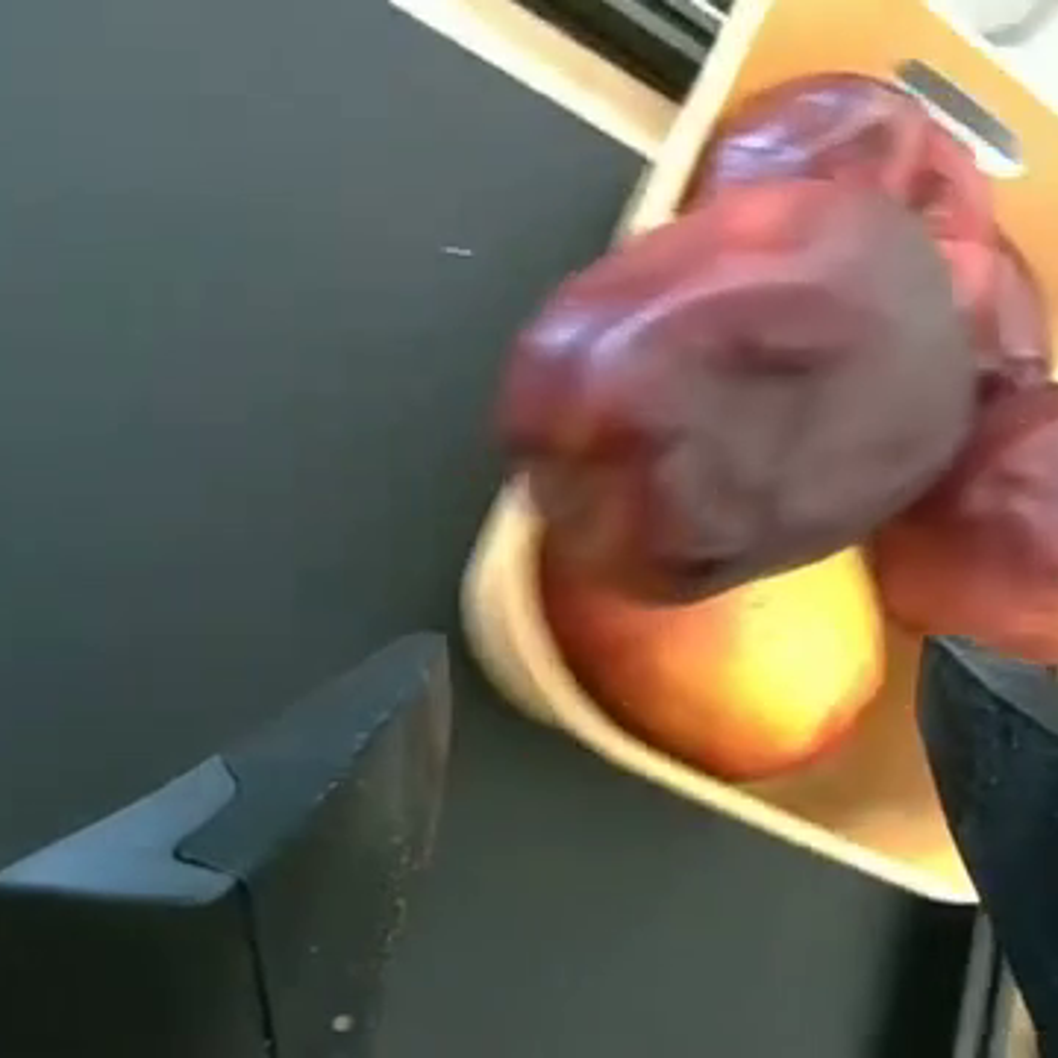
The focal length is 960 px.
Question: Is the breadth of the red fruit at (736,401) smaller than 4 inches?
Answer: yes

Question: What's the camera depth reading for the red fruit at (736,401) in inches?
Answer: about 6.9 inches

Question: Kindly provide the distance between the red fruit at (736,401) and the yellow basket at (847,806). Measure in inches.
Answer: about 4.7 inches

